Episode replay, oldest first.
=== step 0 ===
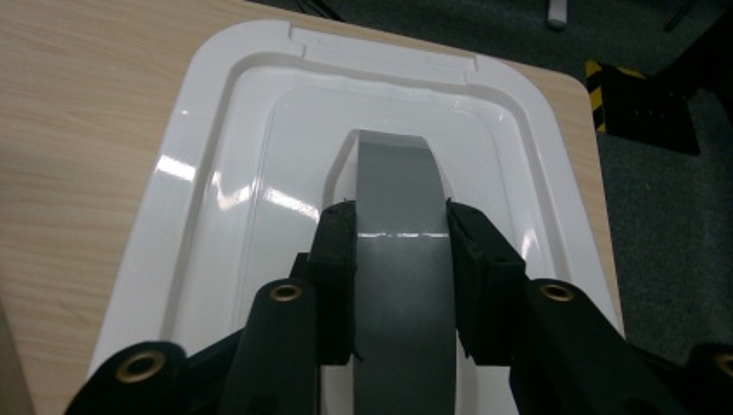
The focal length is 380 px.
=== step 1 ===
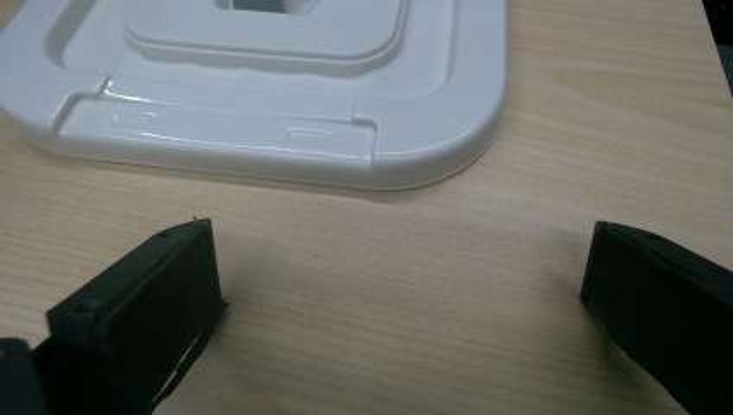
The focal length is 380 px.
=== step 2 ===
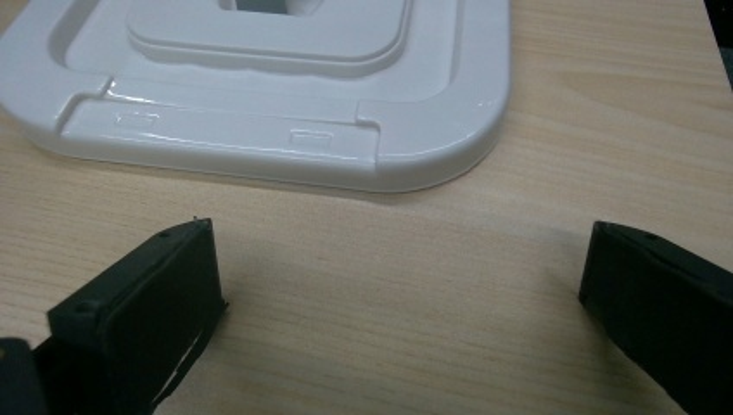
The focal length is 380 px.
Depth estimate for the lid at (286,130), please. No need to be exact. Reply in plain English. Estimated at 11 cm.
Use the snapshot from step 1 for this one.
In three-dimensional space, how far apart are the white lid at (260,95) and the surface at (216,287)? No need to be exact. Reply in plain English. ~6 cm
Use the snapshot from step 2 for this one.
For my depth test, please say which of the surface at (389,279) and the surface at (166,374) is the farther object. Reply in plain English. The surface at (389,279), by depth.
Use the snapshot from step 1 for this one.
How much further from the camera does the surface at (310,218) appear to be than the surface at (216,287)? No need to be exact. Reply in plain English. 3 cm, approximately.
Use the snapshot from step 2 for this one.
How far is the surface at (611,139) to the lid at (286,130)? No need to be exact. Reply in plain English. approx 10 cm
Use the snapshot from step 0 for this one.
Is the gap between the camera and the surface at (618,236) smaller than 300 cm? yes
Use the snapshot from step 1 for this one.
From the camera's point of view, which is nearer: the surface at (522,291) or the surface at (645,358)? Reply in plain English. Closer: the surface at (645,358)
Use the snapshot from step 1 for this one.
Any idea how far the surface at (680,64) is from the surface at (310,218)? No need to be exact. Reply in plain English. Just about 14 cm.
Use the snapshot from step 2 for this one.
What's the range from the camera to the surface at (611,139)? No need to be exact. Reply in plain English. Looks like 12 cm.
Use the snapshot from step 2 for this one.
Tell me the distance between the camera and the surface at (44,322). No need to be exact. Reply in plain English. Estimated at 9 cm.
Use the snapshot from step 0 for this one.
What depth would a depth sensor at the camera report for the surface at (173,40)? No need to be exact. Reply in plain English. The surface at (173,40) sits about 33 cm away.
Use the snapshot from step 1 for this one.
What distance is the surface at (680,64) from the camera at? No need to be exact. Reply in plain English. 13 cm, roughly.
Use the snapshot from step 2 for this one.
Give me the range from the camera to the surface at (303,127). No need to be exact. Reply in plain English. Close to 11 cm.
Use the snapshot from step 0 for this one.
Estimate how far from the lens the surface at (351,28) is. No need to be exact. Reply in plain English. About 37 cm.
